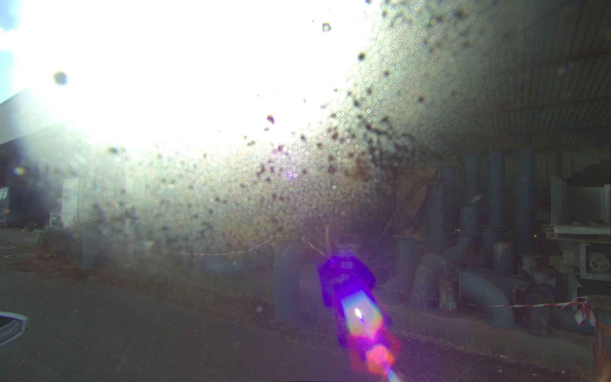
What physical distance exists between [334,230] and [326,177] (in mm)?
11246

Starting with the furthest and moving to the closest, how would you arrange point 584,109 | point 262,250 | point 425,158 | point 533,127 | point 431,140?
point 425,158, point 431,140, point 533,127, point 584,109, point 262,250

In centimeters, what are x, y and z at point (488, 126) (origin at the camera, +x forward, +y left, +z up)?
(1247, -729, 269)

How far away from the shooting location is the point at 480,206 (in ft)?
21.5

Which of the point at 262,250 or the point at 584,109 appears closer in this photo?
the point at 262,250

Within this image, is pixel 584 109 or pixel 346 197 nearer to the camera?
pixel 584 109

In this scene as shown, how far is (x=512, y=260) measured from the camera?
539cm

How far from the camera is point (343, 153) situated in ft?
59.1

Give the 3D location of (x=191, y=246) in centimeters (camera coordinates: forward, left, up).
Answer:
(668, 244, -101)

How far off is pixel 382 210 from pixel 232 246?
11.3m

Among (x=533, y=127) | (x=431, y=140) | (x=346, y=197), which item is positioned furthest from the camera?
(x=346, y=197)

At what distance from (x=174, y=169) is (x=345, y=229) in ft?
21.8

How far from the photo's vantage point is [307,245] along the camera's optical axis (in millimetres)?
8707

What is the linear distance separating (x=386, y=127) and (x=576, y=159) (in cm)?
884

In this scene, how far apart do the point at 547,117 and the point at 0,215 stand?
2643cm

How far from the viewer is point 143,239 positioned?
8.13 m

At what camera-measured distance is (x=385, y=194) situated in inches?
736

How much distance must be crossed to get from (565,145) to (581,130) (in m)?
2.11

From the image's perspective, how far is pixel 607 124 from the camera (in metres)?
11.2

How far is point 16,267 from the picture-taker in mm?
7089

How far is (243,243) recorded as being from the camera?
724 centimetres

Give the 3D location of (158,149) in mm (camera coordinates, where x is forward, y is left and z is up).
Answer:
(20197, 9517, 2944)

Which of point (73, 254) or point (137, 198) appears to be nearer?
point (73, 254)
